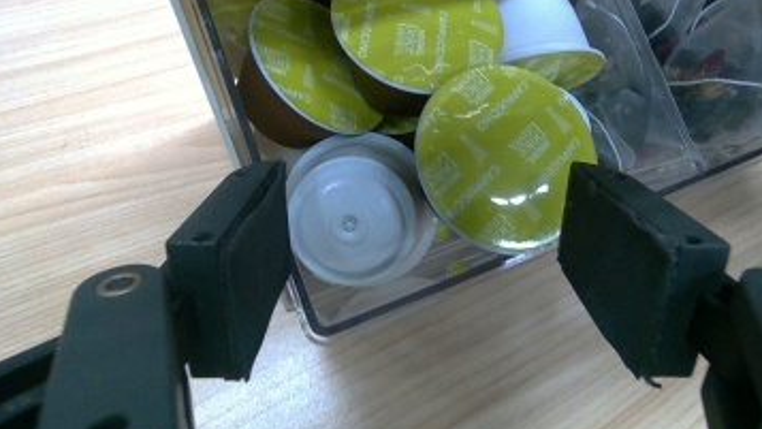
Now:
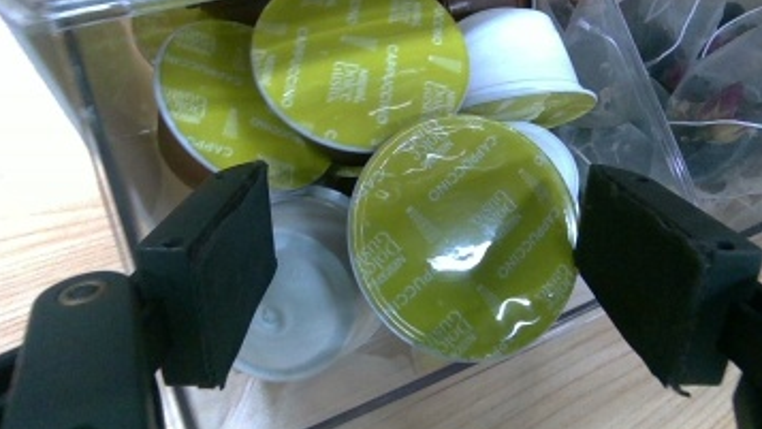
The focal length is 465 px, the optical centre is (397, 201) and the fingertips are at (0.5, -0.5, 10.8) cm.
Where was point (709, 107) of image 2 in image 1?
[697, 71]
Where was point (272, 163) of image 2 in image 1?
[340, 111]
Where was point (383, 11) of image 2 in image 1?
out of view
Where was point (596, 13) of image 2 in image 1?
out of view
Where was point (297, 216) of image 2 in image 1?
[364, 153]
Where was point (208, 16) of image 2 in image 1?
out of view
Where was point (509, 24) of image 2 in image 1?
out of view
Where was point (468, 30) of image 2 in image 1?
[500, 3]
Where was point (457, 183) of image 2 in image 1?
[499, 117]
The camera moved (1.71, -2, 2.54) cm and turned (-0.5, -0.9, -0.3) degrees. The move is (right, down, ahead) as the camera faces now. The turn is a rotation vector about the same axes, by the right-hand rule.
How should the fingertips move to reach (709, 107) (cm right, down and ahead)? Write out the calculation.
In image 1: (697, 71)
Lens distortion: small
Corrected for the turn = (697, 71) rotated by (0.5, 0.9, 0.3) degrees = (709, 67)
Shift in y = 67 - 107 = -40 px
Pixels from centre = 67 - 201 = -134 px
Depth = (focal length · move down - pixels from centre · move ahead) / shift = (465 · (-2) - (-134) · 2.54) / (-40) = (-930 - (-340.36)) / (-40) = -589.64 / (-40) = 14.7 cm
Right of the camera ≈ 10.0 cm
Down from the camera ≈ -3.0 cm
From the fingertips = (right, down, depth) - fingertips = (10.0, -3.0, 14.7) - (0.5, -0.5, 10.8) = (9.5, -2.5, 3.9) cm
Would closing now pinch that exact spot? no
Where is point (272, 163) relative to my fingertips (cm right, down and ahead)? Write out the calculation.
In image 1: (340, 111)
Lens distortion: small
Corrected for the turn = (340, 111) rotated by (0.5, 0.9, 0.3) degrees = (348, 107)
Shift in x = 348 - 272 = 76 px
Pixels from centre = 348 - 397 = -49 px
Depth = (focal length · move right - pixels from centre · move ahead) / shift = (465 · 1.71 - (-49) · 2.54) / 76 = (795.15 - (-124.46)) / 76 = 919.61 / 76 = 12.1 cm
Right of the camera = (x - centre x) · depth / focal length = (272 - 397) · 12.1 / 465 = -3.3 cm
Down from the camera = (y - centre y) · depth / focal length = (163 - 201) · 12.1 / 465 = -1.0 cm
From the fingertips = (right, down, depth) - fingertips = (-3.3, -1.0, 12.1) - (0.5, -0.5, 10.8) = (-3.8, -0.5, 1.3) cm
Would closing now pinch that exact spot? maybe
